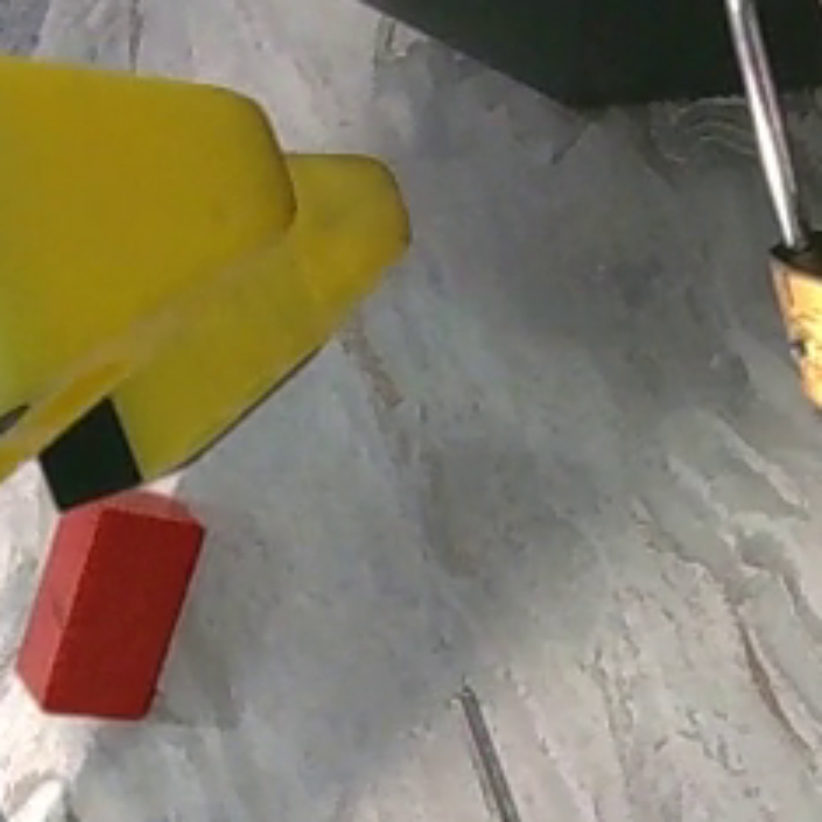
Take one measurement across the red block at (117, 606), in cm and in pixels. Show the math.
Physical span ~ 3.9 cm
Edges: (40, 582), (177, 626)
Apparent span = sqrt((177 - 40)**2 + (626 - 582)**2) = 144 px
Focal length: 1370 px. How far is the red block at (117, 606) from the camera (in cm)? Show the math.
Depth = focal length * physical span / apparent span = 1370 * 3.9 / 144 = 37.1 cm
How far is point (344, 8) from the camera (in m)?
0.375
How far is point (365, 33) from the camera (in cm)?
36.4
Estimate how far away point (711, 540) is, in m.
0.237
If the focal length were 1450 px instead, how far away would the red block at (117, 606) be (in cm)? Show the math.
Depth = focal length * physical span / apparent span = 1450 * 3.9 / 144 = 39.3 cm
